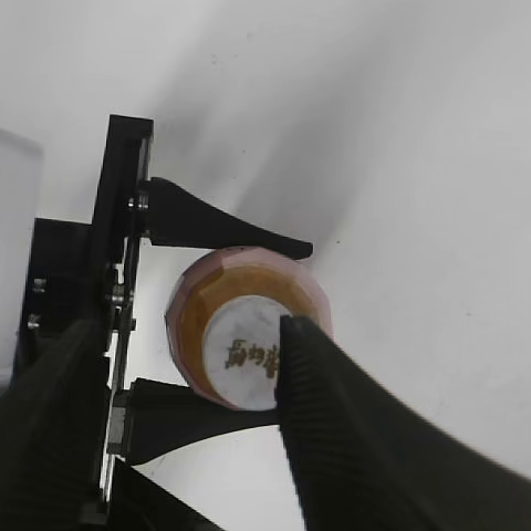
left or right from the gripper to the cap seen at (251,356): right
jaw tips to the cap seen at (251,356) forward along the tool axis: 0.017 meters
